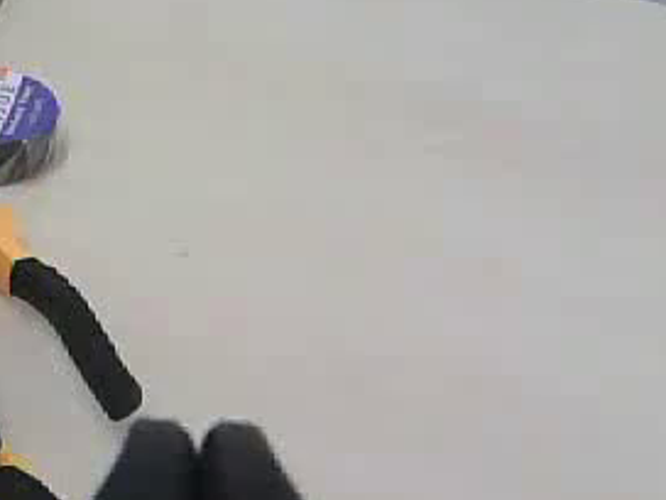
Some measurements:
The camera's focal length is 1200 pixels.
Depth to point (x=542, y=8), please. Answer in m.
0.637
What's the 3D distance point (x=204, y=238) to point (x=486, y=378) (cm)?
10.5
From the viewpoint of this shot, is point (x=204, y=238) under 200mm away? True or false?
false
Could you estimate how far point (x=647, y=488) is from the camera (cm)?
38.4
